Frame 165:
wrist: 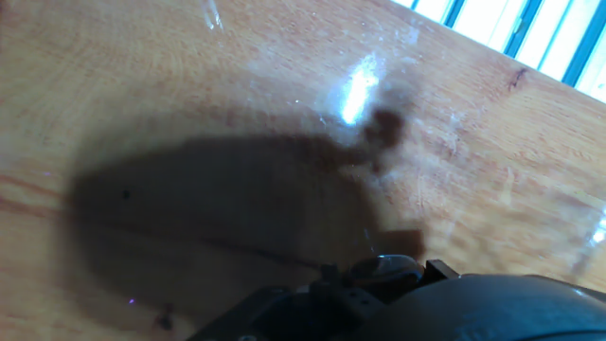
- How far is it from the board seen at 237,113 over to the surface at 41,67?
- 11.8 cm
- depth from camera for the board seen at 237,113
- 26.7 cm
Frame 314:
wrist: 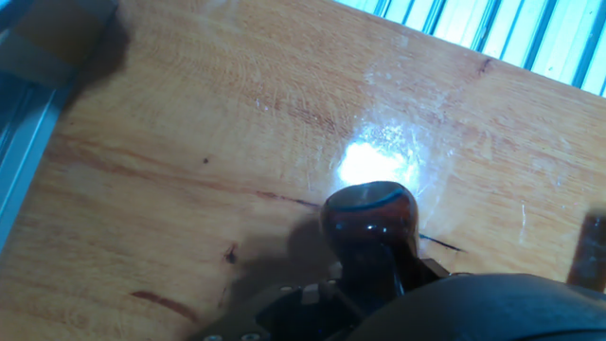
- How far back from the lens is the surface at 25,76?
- 34.3 cm
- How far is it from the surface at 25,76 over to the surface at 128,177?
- 11.2 cm
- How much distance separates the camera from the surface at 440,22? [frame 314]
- 38.0 cm
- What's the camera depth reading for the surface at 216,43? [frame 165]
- 26.0 cm
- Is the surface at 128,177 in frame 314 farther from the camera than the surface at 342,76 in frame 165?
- yep
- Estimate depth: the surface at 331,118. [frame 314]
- 37.6 cm
